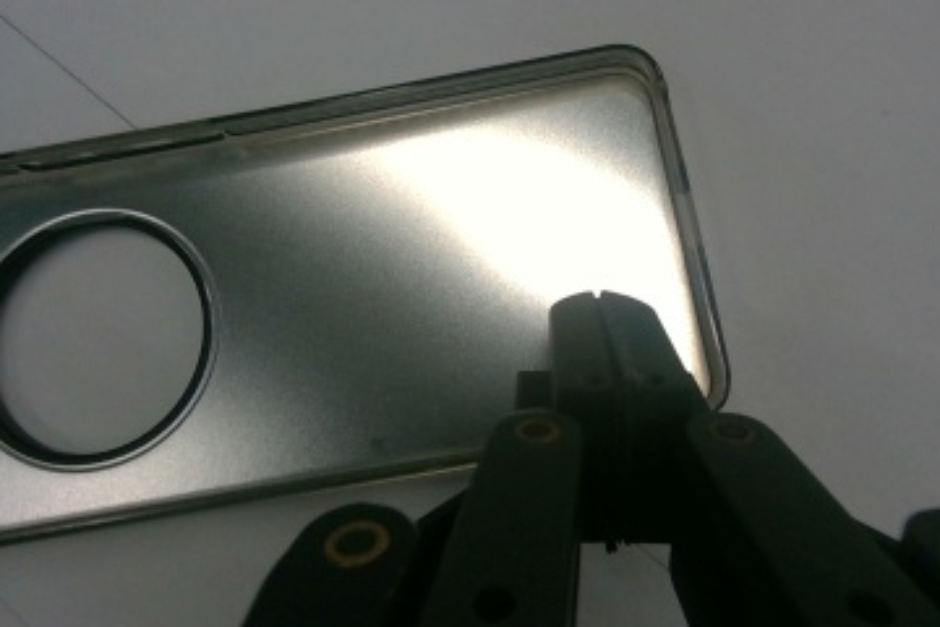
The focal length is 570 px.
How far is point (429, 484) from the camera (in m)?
0.116
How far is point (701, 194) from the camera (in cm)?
12.1
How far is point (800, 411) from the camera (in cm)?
11.4
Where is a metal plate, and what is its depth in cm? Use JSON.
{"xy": [390, 215], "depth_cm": 12.5}
